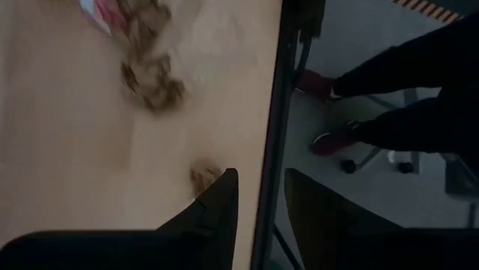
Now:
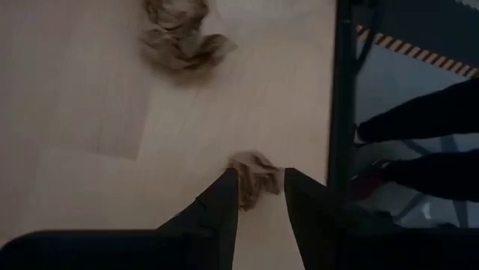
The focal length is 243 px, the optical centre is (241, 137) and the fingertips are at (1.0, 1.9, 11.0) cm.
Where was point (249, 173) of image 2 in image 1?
[203, 178]
